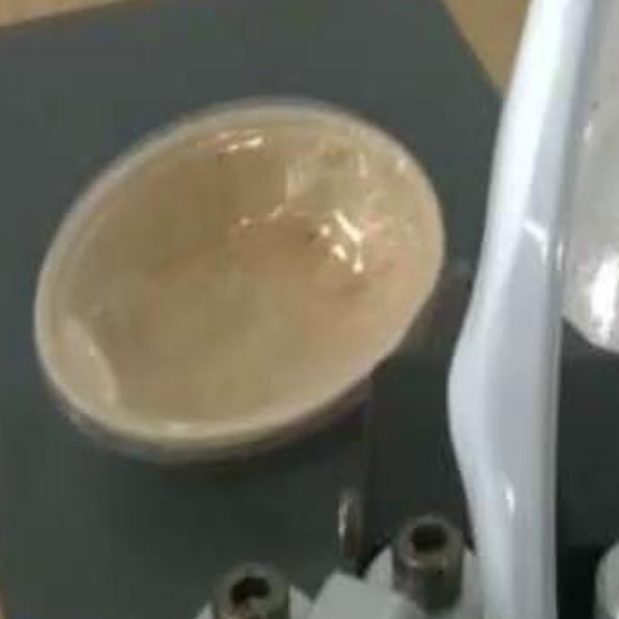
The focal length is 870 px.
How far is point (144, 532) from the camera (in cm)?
43.2
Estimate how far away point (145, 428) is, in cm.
38.4
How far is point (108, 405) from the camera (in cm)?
39.0
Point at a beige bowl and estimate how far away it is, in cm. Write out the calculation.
Pixel: (247, 263)
Edges: (49, 380), (424, 175)
Apparent span = √((424 − 49)² + (380 − 175)²) = 427 px
Actual span ≈ 21.5 cm
Distance = focal length × actual span / apparent span = 870 × 21.5 / 427 = 43.8 cm
